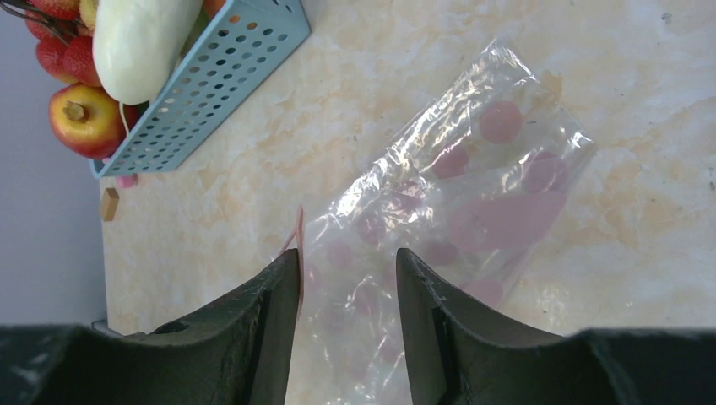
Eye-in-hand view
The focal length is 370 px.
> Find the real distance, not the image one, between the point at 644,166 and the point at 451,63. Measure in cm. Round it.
13 centimetres.
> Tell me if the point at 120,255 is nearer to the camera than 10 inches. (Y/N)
N.
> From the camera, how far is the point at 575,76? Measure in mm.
198 millimetres.
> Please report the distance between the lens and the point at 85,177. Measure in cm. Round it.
64 centimetres.
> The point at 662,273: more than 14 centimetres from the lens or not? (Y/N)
Y.
